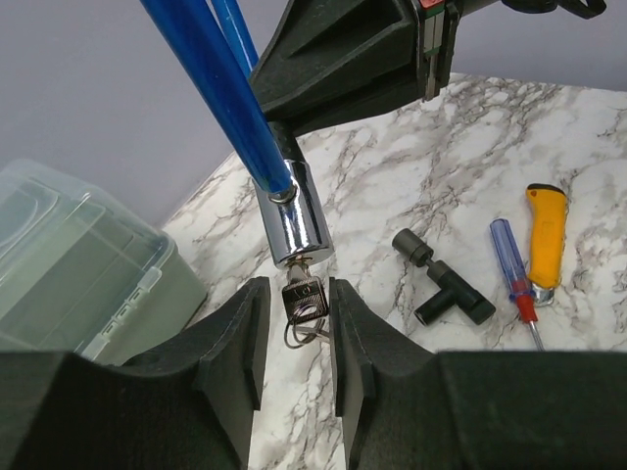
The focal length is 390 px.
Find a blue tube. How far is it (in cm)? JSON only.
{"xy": [186, 22], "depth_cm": 7.9}
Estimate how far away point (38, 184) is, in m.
0.39
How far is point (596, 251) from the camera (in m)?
0.39
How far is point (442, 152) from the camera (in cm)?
53.3
